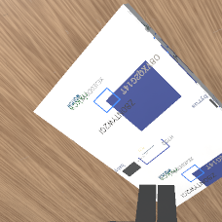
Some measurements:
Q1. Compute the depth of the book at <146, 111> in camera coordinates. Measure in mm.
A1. 222 mm.

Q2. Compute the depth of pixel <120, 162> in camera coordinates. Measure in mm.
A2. 256 mm.

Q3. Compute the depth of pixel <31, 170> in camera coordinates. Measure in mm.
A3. 334 mm.

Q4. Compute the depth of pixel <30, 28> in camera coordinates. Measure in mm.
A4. 246 mm.

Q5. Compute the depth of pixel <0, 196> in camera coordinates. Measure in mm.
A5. 369 mm.

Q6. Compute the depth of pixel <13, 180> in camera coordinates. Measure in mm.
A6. 349 mm.

